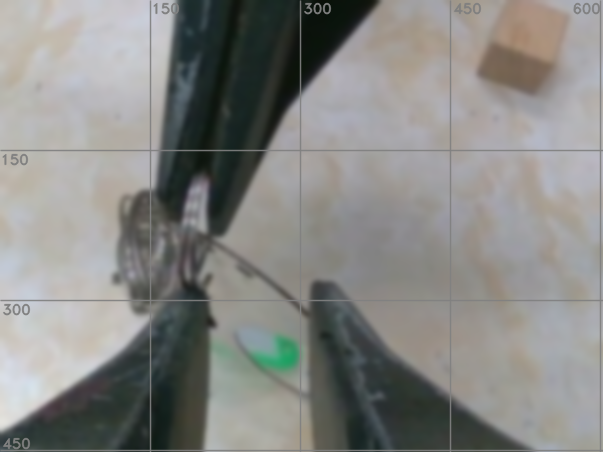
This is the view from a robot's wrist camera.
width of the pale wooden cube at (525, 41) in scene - 32 millimeters
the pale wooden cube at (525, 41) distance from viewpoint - 375 millimeters
